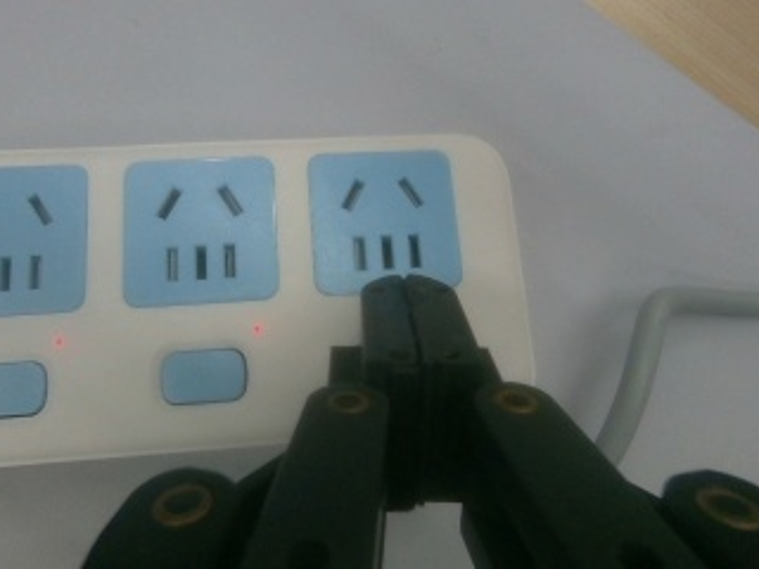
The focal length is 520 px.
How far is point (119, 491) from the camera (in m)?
0.13
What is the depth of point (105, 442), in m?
0.11
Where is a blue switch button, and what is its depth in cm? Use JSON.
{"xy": [202, 373], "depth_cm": 11.1}
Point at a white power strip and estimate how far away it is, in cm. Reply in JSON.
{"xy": [198, 257], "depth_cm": 11.5}
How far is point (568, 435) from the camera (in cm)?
6.5
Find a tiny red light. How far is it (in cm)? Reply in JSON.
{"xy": [259, 330], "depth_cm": 11.4}
